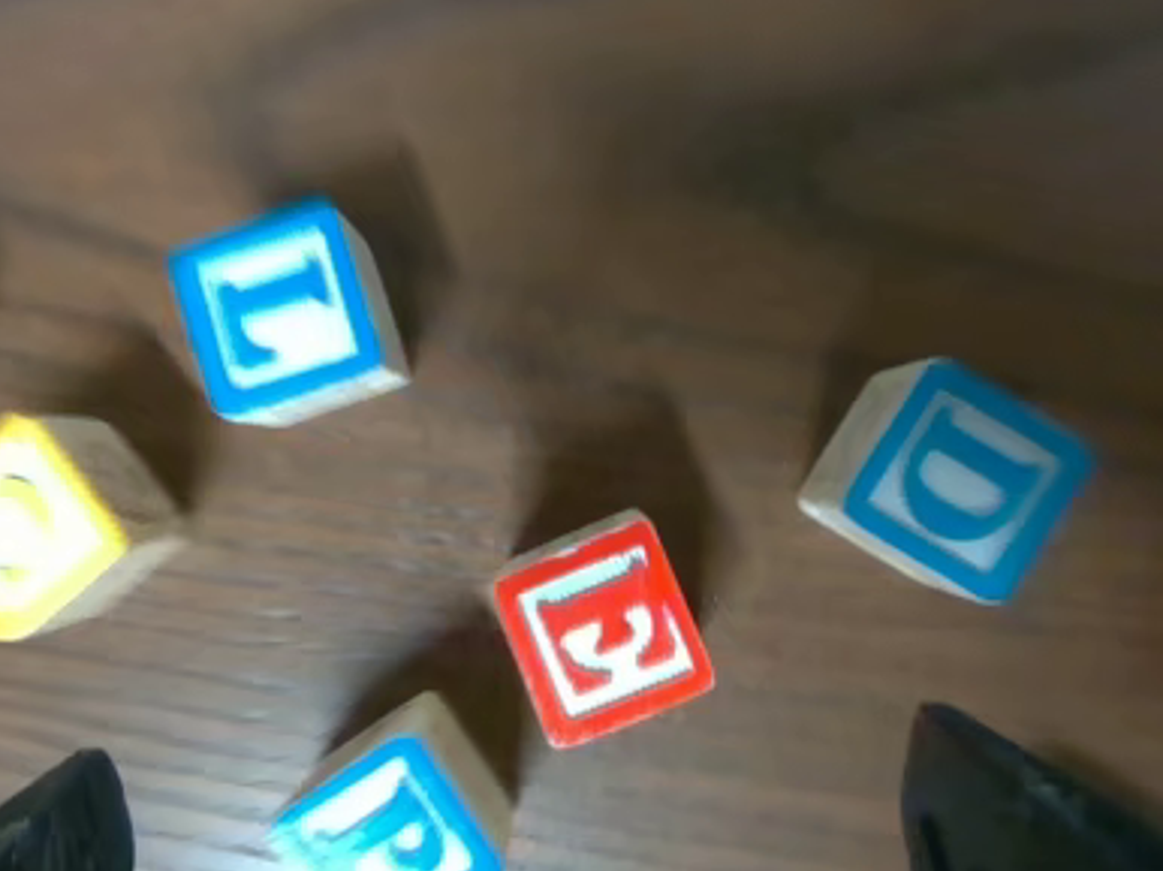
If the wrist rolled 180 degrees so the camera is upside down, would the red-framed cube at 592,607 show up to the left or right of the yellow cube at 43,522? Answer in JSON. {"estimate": "left"}
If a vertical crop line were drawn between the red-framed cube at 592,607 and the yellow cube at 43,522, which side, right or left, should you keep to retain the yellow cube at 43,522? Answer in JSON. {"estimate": "left"}
